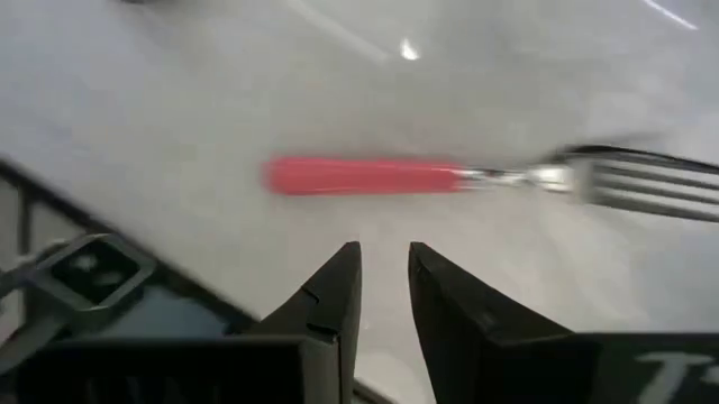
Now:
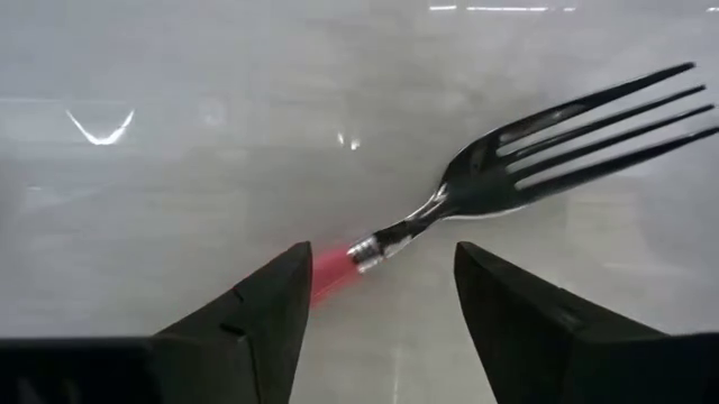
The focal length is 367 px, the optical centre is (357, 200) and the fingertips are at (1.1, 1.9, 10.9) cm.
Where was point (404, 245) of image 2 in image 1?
[505, 185]
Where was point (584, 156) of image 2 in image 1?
[661, 197]
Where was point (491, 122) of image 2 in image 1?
[603, 138]
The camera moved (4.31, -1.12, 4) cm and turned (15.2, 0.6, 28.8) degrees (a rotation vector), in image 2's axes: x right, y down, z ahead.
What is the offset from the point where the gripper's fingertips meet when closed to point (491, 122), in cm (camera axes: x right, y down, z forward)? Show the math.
In image 1: (603, 138)
Lens distortion: small
With the camera's turn undone = (603, 138) rotated by (-15.2, -0.6, -28.8) degrees = (552, 128)
Disparity in x = 552 − 491 = 61 px
Pixels from centre = 552 − 357 = 195 px
Depth = (focal length × move right − pixels from centre × move ahead) / disparity = (367 × 4.31 − 195 × 4) / 61 = (1581.77 − 780) / 61 = 801.77 / 61 = 13.1 cm
Right of the camera = (x − centre x) × depth / focal length = (491 − 357) × 13.1 / 367 = 4.8 cm
Down from the camera = (y − centre y) × depth / focal length = (122 − 200) × 13.1 / 367 = -2.8 cm
Offset = (right, down, depth) − fingertips = (4.8, -2.8, 13.1) − (1.1, 1.9, 10.9) = (3.7, -4.7, 2.2) cm
Would closing now pinch that exact spot? no
